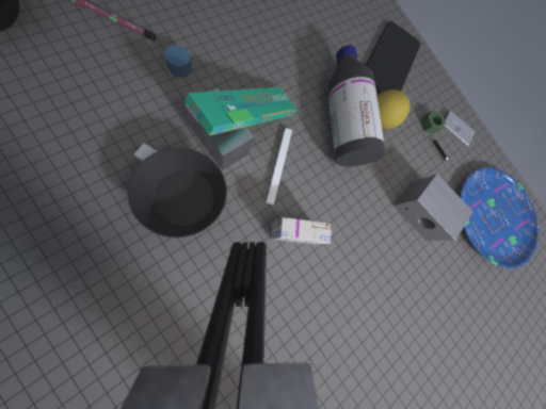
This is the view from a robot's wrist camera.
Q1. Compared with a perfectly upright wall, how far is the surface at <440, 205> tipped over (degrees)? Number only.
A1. 90

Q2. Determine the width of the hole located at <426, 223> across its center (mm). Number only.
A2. 23

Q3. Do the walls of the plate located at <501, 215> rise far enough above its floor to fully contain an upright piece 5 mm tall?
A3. yep

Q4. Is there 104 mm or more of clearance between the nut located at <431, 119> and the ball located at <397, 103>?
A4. nope

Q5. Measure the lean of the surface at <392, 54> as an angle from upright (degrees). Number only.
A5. 90

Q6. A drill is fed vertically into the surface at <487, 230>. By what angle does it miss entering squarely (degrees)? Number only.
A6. 0

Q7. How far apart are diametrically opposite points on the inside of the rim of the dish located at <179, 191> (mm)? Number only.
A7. 98

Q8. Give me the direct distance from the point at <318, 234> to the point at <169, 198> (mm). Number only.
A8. 183

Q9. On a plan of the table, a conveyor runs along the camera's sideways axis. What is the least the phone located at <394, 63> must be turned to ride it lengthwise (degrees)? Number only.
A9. 62

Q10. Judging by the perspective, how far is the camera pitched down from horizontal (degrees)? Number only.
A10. 73

